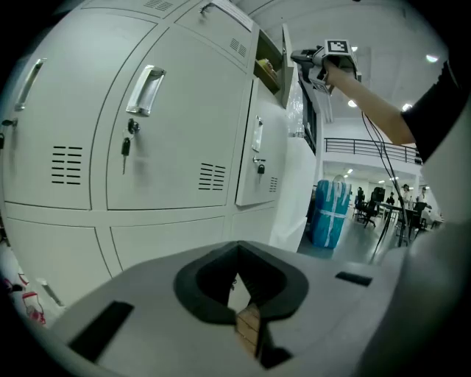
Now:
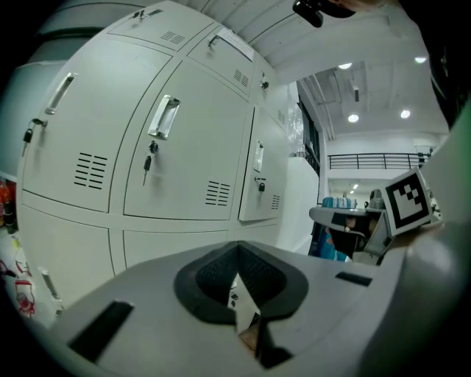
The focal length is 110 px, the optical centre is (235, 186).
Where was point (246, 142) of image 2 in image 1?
[243, 118]
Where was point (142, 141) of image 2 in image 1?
[119, 120]
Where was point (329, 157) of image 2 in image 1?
[325, 139]
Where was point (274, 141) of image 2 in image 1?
[274, 119]
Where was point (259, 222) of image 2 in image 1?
[256, 206]
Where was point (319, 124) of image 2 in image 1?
[317, 106]
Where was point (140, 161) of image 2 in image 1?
[117, 145]
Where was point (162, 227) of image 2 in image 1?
[151, 218]
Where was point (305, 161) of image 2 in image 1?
[304, 142]
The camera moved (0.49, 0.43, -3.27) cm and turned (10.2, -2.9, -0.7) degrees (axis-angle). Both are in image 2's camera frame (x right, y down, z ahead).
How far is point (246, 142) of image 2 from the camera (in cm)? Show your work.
Match in image 1: (243, 118)
Lens distortion: too large to triangulate
Depth ~ 35.2 cm
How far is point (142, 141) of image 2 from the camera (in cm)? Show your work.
Match in image 1: (119, 120)
Lens distortion: too large to triangulate
Depth ~ 17.3 cm
